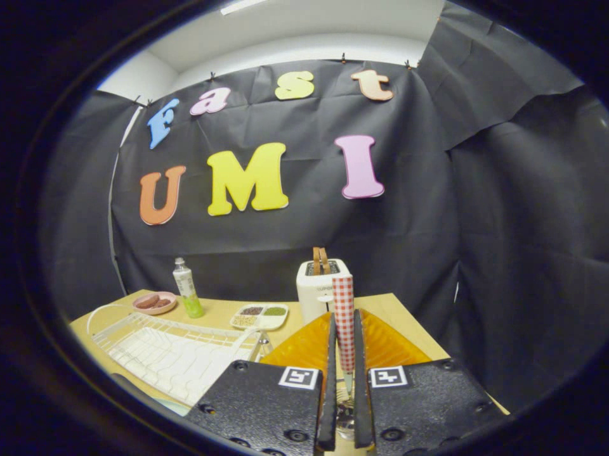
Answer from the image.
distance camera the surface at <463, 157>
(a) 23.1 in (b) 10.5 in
a
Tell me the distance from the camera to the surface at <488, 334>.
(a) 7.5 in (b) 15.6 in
b
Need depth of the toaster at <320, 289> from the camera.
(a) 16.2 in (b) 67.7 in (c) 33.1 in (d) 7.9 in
a
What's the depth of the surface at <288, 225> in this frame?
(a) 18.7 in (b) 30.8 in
b
